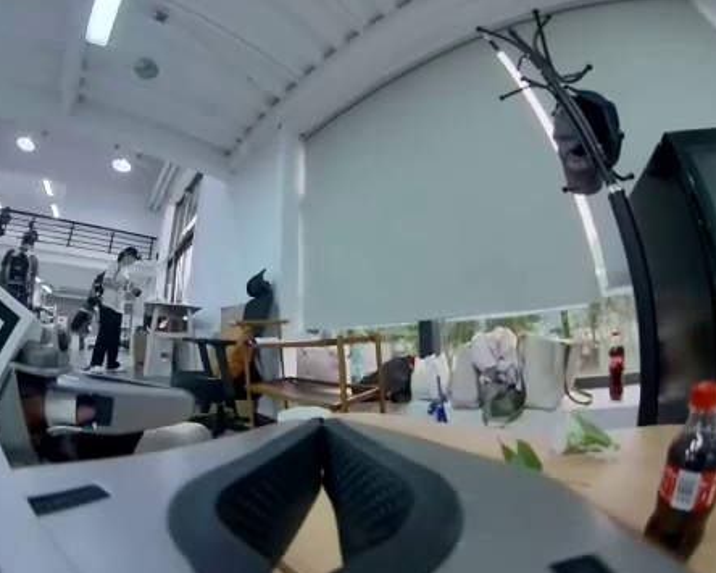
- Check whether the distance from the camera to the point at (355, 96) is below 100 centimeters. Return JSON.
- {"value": false}
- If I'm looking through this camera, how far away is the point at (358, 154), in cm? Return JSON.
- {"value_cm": 175.9}
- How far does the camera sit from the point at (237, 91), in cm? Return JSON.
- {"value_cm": 186.9}
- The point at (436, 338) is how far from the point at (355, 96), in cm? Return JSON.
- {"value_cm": 206.5}
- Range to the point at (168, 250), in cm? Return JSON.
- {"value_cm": 566.8}
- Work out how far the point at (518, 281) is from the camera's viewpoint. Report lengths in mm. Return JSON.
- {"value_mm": 1041}
